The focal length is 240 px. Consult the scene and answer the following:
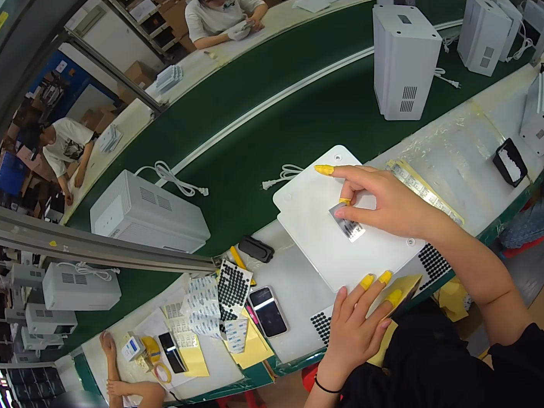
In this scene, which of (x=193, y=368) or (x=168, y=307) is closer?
(x=193, y=368)

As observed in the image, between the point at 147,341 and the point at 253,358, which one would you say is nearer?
the point at 253,358

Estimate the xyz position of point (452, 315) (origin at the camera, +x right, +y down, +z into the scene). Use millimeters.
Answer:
(964, 581, 892)

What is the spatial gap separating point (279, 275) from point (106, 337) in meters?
0.900

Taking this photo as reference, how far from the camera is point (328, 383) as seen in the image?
0.272m

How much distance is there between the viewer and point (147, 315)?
0.762 m

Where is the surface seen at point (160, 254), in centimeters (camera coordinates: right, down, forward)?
(-33.1, 14.2, 63.4)

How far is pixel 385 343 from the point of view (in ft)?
1.213

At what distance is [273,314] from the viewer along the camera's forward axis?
61.8 centimetres

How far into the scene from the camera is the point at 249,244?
0.685m

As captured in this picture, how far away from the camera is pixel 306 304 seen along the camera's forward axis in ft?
2.012

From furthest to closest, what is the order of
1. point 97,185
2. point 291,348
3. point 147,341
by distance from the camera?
1. point 97,185
2. point 147,341
3. point 291,348

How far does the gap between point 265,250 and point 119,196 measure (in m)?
0.423

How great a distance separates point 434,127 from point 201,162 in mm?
843

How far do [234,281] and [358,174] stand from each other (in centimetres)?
55.0

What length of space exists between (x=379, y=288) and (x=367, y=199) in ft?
0.401

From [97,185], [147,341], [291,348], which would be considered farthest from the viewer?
[97,185]

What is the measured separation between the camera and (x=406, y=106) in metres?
0.610

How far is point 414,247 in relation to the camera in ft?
0.887

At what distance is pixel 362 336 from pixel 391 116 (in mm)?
687

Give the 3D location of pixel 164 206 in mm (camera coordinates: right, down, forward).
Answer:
(-299, 4, 612)

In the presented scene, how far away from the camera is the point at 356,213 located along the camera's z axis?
27.5 cm
